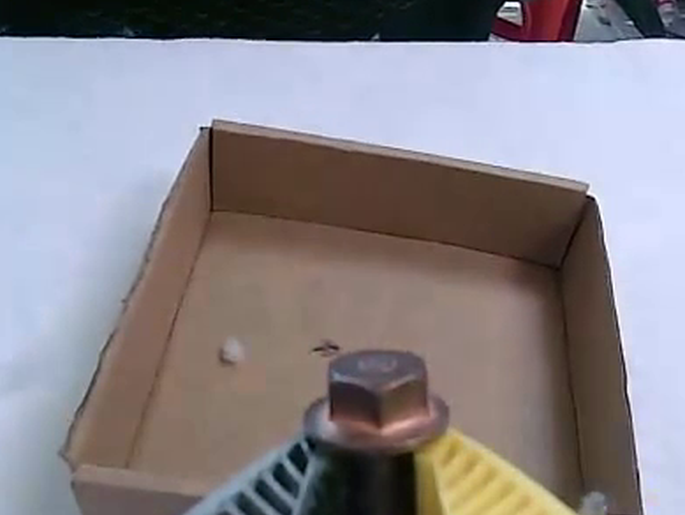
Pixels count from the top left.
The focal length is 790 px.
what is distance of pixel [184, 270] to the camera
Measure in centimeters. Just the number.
30.1
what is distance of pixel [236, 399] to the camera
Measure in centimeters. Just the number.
27.7
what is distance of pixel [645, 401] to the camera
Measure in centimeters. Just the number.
33.2
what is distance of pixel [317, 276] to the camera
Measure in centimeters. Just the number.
32.6
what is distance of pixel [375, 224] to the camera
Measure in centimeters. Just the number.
34.5
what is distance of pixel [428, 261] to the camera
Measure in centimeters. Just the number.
34.6
